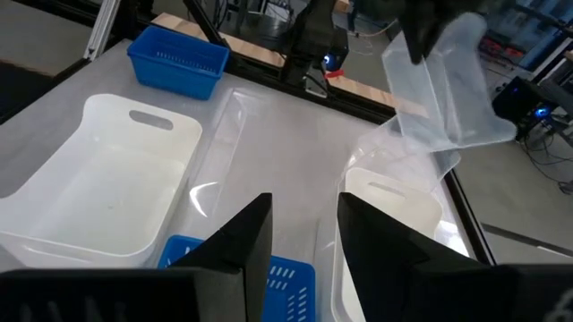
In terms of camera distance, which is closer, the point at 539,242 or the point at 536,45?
the point at 539,242

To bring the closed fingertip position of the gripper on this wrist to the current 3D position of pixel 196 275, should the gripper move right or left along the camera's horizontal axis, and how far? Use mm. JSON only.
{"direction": "left", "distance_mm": 21}

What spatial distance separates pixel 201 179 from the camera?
0.411m

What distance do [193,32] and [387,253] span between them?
0.762m

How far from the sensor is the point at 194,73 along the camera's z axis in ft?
1.597

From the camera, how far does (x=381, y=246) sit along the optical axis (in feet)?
0.234

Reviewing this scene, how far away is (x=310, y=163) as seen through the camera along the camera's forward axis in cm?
50.9

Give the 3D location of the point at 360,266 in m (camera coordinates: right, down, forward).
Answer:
(0.022, 0.031, 0.085)

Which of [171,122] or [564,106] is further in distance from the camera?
[564,106]

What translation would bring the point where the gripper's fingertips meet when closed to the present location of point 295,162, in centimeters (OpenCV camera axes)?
(0.9, -1.4, 39.0)

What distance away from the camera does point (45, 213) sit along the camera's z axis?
31.0cm

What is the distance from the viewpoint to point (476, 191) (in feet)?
6.755

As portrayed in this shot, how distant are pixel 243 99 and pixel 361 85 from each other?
35.6 centimetres

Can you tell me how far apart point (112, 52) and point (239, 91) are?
0.252 meters

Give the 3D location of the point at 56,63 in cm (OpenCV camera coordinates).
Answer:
(-38.4, -16.1, 48.6)

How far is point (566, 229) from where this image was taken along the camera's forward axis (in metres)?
2.064

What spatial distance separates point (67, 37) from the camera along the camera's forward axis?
54.9 centimetres

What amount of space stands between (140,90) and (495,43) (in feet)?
17.102

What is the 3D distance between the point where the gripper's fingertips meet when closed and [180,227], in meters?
0.285

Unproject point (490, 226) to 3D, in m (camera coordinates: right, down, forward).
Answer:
(1.304, 0.428, 1.830)

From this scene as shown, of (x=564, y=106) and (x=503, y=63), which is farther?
(x=503, y=63)

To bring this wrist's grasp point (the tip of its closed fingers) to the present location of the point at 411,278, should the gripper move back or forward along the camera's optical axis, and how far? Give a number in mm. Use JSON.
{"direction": "back", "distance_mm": 50}

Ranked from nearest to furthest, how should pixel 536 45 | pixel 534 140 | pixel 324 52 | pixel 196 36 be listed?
pixel 324 52
pixel 196 36
pixel 534 140
pixel 536 45

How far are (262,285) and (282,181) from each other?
0.377 m

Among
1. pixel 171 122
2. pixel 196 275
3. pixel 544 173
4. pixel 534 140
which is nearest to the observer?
pixel 196 275

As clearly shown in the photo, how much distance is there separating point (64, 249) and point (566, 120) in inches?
153.25

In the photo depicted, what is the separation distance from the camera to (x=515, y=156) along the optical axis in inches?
104.67
